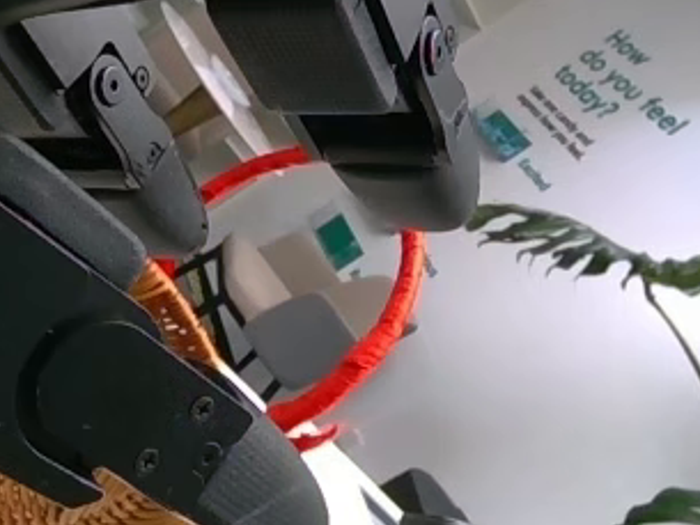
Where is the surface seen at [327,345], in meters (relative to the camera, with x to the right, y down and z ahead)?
(-0.080, 0.273, 3.115)

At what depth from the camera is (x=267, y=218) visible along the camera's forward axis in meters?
4.147

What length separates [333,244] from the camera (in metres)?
3.889

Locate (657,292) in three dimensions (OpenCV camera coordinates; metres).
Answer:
(1.015, 0.094, 3.060)

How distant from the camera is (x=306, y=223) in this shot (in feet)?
13.156

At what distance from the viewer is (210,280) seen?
337.5 cm

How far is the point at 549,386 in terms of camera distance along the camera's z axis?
3.077m

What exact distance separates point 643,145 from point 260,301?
1529 millimetres

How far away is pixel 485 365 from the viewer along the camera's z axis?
3224 millimetres

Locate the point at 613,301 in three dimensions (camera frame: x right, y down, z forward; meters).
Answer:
(0.888, 0.127, 3.123)

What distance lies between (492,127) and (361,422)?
1.348 metres

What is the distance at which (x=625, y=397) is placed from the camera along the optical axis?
2.933m

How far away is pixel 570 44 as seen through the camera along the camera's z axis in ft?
12.561

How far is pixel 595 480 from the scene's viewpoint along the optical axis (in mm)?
2845

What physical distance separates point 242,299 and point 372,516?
2.214 m

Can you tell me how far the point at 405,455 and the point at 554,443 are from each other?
1.695 ft
